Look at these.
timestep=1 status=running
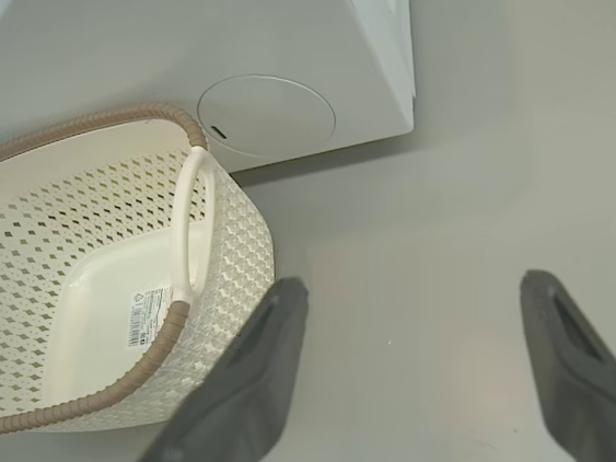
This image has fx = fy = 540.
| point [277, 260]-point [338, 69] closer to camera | Point [338, 69] |
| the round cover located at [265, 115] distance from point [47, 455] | 38 cm |
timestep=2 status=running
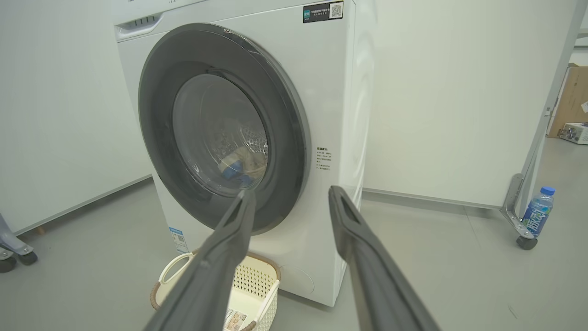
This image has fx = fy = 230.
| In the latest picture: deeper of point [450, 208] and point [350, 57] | Point [450, 208] |
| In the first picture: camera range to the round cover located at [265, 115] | 48 cm |
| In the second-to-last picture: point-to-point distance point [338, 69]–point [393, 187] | 13 cm |
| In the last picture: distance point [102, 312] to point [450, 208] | 151 cm |
